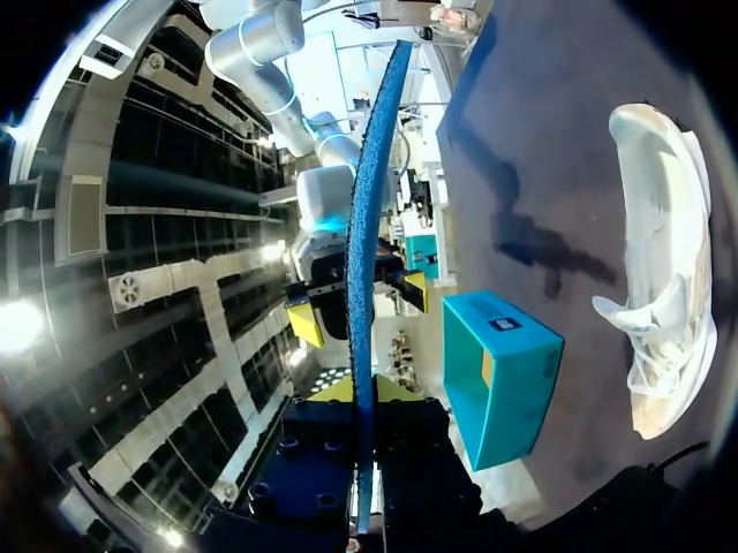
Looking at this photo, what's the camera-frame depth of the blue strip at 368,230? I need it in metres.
0.07 m
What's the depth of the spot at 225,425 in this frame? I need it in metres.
4.08 m
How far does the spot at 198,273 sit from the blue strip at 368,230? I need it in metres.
5.58 m
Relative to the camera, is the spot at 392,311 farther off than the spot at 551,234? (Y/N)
Y
